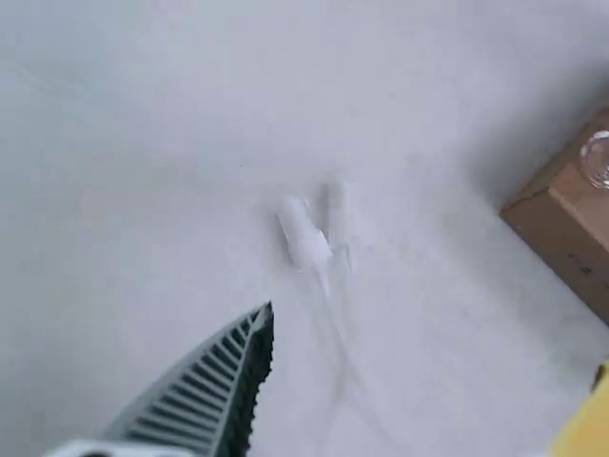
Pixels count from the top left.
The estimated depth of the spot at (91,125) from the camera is 9.5 inches.
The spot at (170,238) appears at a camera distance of 9.4 inches.
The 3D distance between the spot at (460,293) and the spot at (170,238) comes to 6.5 inches.
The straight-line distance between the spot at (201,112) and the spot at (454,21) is 6.1 inches.
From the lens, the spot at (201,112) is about 9.6 inches away.
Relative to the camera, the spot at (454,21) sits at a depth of 10.0 inches.
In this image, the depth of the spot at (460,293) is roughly 9.6 inches.
